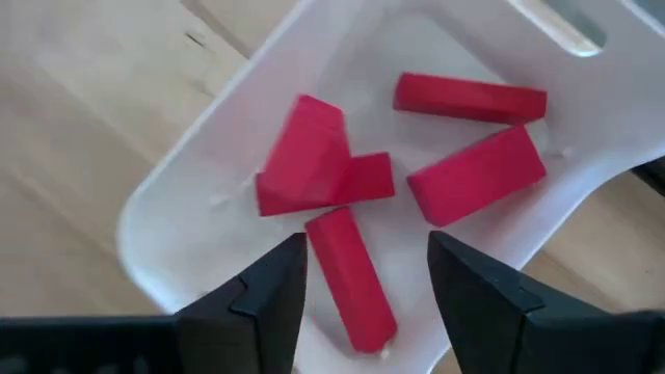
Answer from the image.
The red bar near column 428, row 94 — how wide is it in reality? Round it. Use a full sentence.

The breadth of the red bar near column 428, row 94 is about 2 cm.

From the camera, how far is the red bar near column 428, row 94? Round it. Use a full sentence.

In this image, the depth of the red bar near column 428, row 94 is roughly 18 cm.

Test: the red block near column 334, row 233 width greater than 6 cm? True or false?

False

